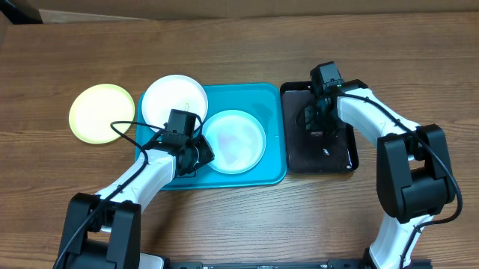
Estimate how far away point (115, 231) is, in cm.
44.0
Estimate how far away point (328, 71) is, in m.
0.752
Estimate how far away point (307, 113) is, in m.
0.860
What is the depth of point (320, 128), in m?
0.852
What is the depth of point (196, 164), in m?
0.818
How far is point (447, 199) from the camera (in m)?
0.497
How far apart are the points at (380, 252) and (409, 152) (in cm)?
23.0
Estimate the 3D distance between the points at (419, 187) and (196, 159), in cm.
47.1
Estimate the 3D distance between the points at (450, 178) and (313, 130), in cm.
39.3
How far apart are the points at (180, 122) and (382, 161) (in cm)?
39.5
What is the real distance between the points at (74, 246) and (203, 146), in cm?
41.5
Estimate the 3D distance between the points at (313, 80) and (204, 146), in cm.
30.0
